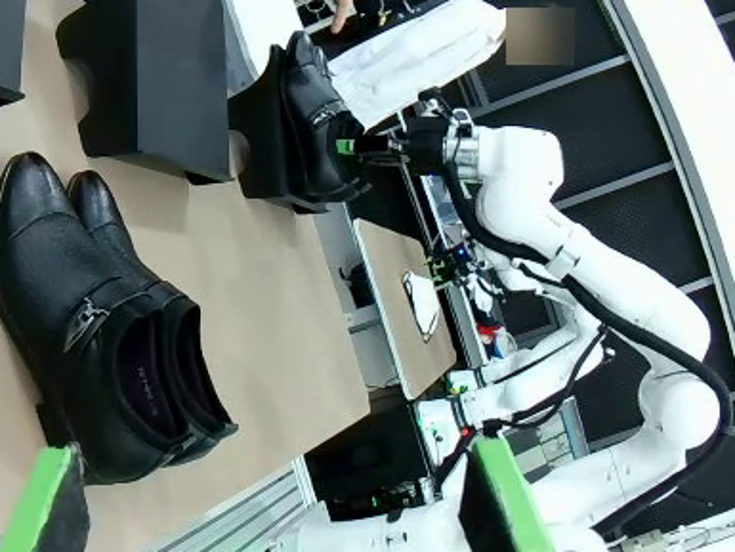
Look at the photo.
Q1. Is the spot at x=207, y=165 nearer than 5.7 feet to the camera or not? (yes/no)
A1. Yes.

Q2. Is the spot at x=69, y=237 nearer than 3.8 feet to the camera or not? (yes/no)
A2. Yes.

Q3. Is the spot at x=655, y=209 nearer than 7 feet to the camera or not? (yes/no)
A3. No.

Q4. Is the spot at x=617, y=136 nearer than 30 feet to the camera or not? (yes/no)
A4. Yes.

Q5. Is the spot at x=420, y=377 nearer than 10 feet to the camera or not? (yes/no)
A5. Yes.

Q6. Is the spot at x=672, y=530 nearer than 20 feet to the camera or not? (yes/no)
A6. Yes.

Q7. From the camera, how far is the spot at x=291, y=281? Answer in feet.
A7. 3.6 feet.

